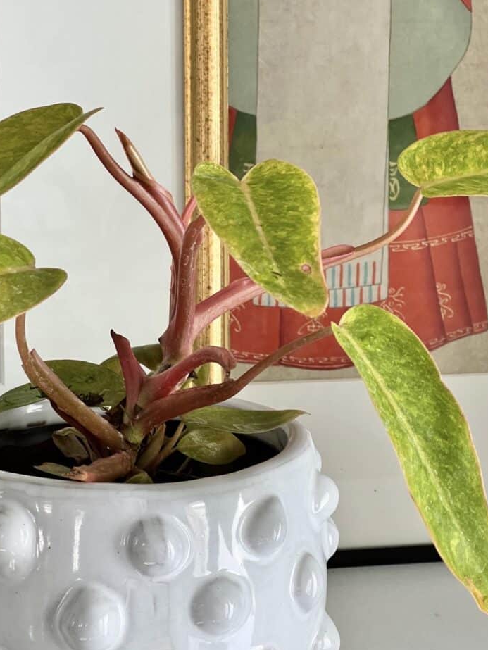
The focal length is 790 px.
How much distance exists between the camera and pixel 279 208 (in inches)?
14.0

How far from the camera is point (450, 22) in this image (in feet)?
2.54

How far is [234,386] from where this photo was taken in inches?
17.4

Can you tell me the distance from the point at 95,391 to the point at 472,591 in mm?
278

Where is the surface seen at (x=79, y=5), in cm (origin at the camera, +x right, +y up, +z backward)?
(-15, 29, -72)

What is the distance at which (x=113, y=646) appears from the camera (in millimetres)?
404

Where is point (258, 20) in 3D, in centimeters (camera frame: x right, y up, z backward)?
(1, 29, -74)

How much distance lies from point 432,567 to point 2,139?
0.64 metres

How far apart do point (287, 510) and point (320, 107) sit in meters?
0.45

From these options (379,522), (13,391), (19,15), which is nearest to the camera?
(13,391)

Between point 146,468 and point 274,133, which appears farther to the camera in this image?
point 274,133

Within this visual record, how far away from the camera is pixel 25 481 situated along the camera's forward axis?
42 centimetres

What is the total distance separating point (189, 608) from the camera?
414 millimetres

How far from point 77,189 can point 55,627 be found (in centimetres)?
45

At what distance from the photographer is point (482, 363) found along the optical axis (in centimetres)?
83

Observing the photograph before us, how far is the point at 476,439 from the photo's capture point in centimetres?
85

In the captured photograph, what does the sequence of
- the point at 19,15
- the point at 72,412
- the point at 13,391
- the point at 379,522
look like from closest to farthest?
the point at 72,412, the point at 13,391, the point at 19,15, the point at 379,522

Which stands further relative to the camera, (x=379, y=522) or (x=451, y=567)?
(x=379, y=522)

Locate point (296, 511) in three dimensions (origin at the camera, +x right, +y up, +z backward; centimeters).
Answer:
(3, -11, -46)

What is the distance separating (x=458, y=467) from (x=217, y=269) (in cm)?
41

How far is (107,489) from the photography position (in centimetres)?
41

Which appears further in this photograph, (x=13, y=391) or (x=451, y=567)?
(x=13, y=391)

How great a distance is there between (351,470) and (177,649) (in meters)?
0.44
